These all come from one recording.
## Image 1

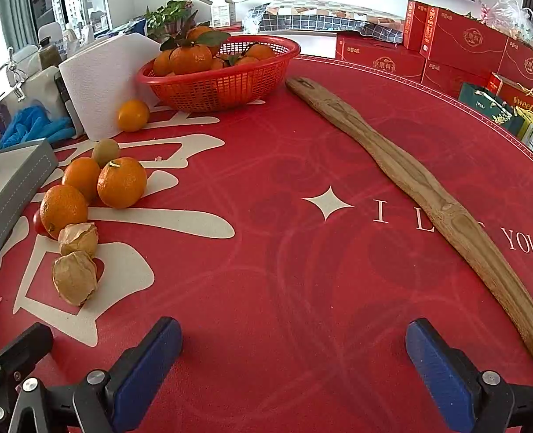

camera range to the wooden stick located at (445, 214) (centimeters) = 13.8
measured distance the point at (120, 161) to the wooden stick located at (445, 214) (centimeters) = 20.7
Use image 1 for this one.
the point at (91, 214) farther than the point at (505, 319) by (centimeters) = 7.5
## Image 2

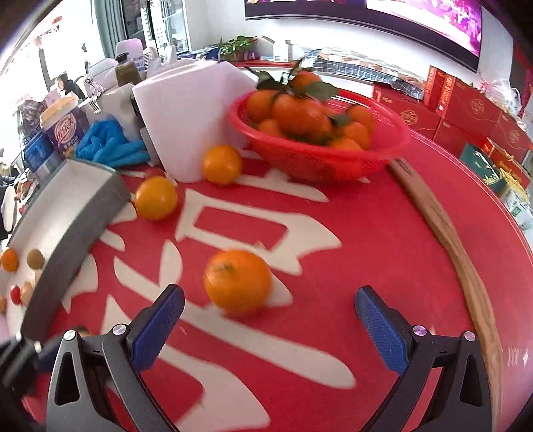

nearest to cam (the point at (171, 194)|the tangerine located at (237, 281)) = tangerine located at (237, 281)
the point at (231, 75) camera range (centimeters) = 15.7
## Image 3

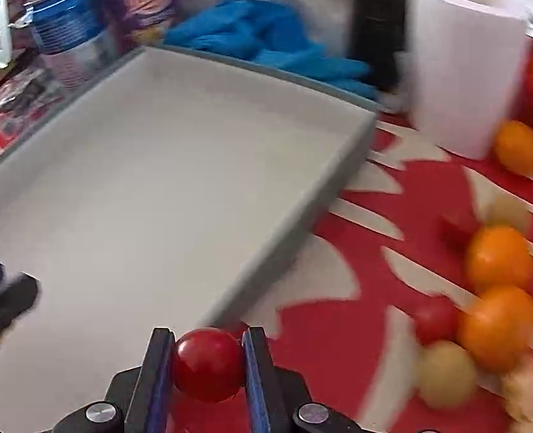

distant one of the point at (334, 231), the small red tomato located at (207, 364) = point at (334, 231)
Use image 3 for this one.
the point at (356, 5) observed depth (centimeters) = 24.3
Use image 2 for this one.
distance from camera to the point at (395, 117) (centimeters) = 16.0
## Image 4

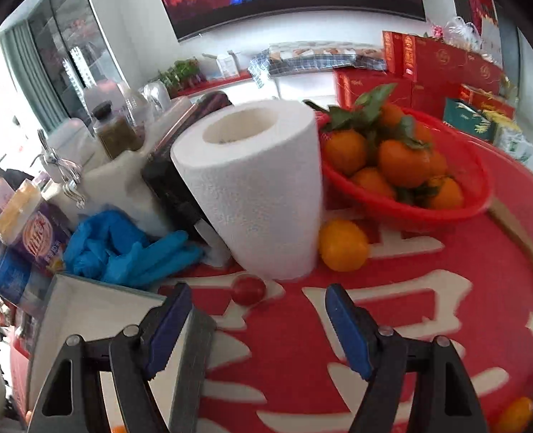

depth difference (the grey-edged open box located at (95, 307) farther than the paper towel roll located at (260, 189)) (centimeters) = 5.9
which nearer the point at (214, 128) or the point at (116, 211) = point at (214, 128)
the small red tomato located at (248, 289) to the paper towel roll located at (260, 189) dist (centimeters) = 7.0
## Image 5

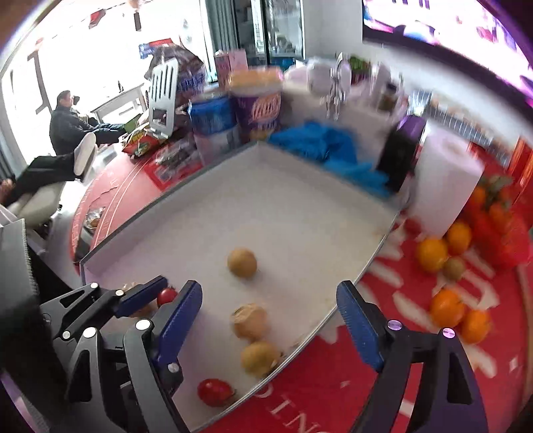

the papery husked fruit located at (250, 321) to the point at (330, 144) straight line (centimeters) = 22.4
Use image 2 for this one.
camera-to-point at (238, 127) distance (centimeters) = 13.9
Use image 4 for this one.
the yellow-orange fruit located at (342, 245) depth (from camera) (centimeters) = 12.9
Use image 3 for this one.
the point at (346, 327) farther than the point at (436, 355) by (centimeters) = 3.3
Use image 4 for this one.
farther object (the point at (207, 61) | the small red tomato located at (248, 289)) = point at (207, 61)
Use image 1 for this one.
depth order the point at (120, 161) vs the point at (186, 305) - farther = point at (120, 161)
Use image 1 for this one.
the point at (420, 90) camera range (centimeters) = 29.3
